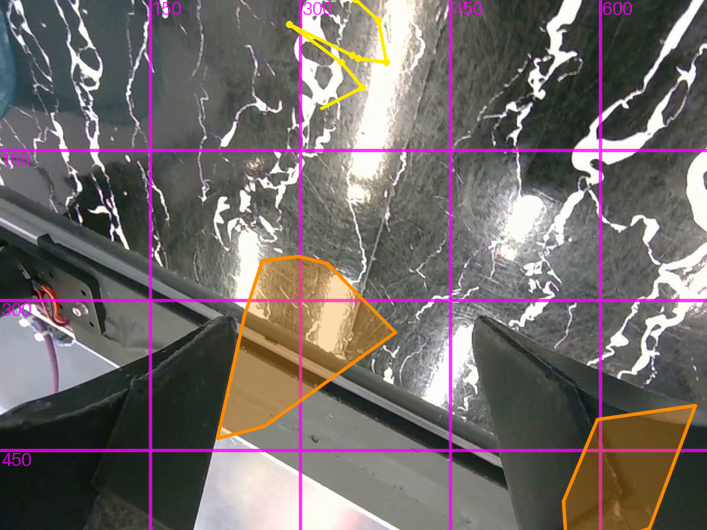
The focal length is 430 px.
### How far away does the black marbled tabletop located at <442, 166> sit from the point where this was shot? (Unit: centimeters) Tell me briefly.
That's 19.8 cm.

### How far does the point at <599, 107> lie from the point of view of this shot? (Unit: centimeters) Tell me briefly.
Approximately 16.1 cm.

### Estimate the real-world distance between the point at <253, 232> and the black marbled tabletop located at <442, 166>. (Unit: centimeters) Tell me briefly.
Approximately 12.9 cm.

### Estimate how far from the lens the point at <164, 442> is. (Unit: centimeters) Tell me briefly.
Roughly 9.4 cm from the viewpoint.

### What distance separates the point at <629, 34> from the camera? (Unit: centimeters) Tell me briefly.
Looks like 14.7 cm.

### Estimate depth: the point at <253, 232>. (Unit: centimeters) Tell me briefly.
About 27.0 cm from the camera.

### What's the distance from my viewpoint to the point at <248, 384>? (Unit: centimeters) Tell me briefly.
About 35.7 cm from the camera.

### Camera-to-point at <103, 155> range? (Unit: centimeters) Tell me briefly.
I'd say 29.2 cm.

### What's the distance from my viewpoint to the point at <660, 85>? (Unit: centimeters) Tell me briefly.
Estimated at 15.0 cm.

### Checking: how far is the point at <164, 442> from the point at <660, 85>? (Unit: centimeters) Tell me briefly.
Just about 18.9 cm.

